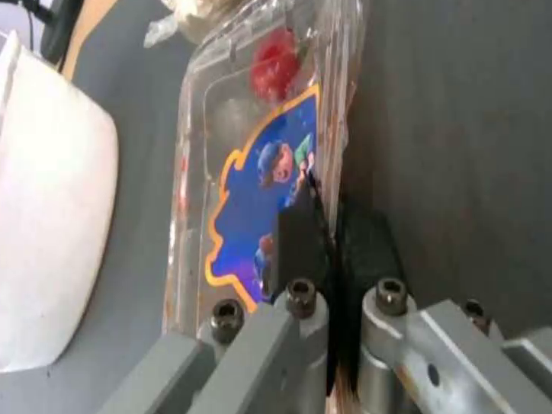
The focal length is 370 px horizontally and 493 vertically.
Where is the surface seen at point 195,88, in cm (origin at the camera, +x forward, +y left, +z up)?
(21.1, 4.5, 5.0)

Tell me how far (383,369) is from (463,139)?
6.3 centimetres

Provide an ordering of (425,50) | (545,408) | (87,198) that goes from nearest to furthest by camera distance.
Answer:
1. (545,408)
2. (425,50)
3. (87,198)

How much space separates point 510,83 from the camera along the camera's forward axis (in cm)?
11.0

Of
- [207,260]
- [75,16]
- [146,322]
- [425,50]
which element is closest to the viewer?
[425,50]

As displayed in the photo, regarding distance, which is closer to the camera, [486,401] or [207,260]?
[486,401]

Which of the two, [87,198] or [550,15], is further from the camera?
[87,198]

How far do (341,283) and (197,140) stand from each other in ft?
0.413

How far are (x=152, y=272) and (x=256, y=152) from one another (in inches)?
4.64

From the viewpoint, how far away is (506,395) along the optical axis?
0.199ft

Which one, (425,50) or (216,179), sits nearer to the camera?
(425,50)

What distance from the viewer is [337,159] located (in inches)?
5.06

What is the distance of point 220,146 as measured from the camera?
0.196 m

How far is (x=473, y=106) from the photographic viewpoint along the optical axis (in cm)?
11.6

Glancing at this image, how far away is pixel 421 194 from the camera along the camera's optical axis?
0.123m

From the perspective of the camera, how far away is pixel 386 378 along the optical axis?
0.298ft

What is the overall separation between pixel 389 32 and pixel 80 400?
283mm

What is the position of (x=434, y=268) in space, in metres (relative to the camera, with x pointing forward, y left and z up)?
(0.115, -0.050, -0.015)

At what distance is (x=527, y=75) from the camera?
107 mm

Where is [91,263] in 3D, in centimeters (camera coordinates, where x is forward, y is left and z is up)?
(30.7, 15.0, -3.4)

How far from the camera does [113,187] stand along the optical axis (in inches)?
12.76

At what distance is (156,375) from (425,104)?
0.107m

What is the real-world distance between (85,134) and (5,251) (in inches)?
3.69
